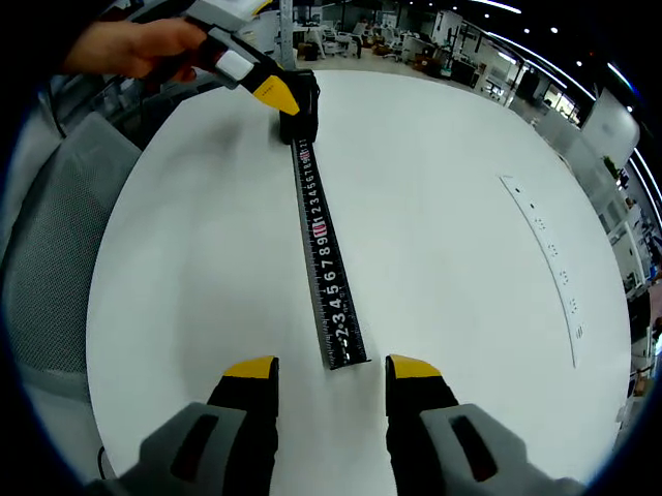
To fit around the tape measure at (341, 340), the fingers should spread 2.4 cm.
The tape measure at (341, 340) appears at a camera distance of 12.7 cm.
